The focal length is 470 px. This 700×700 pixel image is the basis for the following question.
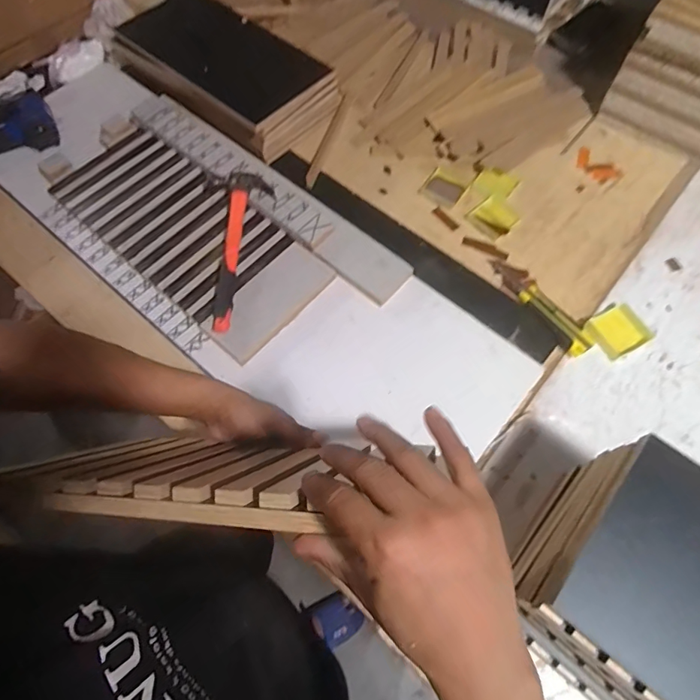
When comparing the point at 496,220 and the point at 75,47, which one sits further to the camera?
the point at 75,47

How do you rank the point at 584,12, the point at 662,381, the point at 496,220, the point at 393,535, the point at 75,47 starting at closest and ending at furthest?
the point at 393,535
the point at 662,381
the point at 496,220
the point at 75,47
the point at 584,12

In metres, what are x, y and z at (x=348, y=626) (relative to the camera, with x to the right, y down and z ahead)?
(-0.005, 0.691, 1.182)

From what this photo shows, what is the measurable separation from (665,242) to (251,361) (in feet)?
2.154

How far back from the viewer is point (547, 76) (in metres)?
0.849

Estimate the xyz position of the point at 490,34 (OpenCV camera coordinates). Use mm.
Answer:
(270, -606, 911)

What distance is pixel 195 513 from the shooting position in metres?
0.301

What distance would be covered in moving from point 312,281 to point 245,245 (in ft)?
0.374

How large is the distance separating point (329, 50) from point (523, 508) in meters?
0.866

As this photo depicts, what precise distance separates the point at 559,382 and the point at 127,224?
25.97 inches

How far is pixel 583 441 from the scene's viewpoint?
0.604 meters

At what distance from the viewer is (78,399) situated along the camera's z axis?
388 millimetres

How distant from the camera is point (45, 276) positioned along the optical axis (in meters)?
0.725

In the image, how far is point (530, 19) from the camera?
0.891 metres

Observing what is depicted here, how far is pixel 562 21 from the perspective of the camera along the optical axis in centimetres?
92.4

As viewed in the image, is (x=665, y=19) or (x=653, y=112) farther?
(x=653, y=112)

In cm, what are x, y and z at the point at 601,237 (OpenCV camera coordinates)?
(39.8, -17.7, 74.7)

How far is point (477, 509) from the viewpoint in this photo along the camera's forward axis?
0.778ft

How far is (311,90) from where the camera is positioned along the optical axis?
30.45 inches

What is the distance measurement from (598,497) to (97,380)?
458 mm

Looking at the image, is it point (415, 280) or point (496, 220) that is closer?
point (415, 280)

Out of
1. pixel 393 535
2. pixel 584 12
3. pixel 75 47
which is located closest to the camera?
pixel 393 535

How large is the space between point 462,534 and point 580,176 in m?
0.766
